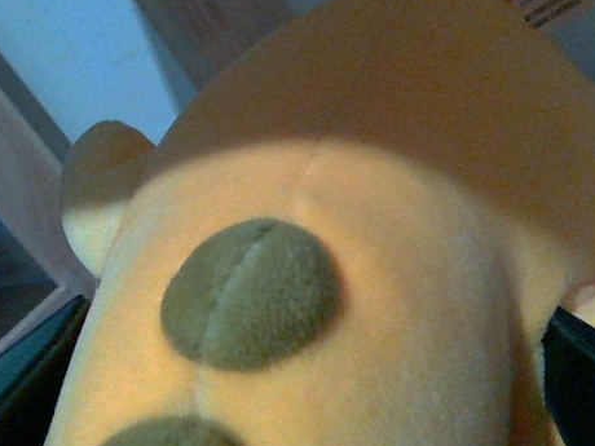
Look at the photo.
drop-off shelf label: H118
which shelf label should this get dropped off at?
shelf H118
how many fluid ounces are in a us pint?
there are 16 us fluid ounces in a us pint.
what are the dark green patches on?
on the yellow-orange plush toy
What distance separates the spot at (65, 313) from the camera? A rough figure will do. Answer in a sentence.
The distance from the camera to the spot at (65, 313) is 87mm.
Determine whether the spot at (534, 185) or the orange plush toy seen at (391, 208) is closer to the camera. Answer in a sentence.
In the depth comparison of the spot at (534, 185) and the orange plush toy seen at (391, 208), the closer one is the orange plush toy seen at (391, 208).
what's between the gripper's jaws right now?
a fuzzy yellow-orange stuffed toy with green spots is between the jaws.
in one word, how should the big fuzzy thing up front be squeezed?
gently
Depth check: which is nearer the camera, the spot at (580, 423) or the spot at (95, 394)? Answer in a sentence.
Checking the spot at (580, 423) against the spot at (95, 394), the one with less depth is the spot at (95, 394).
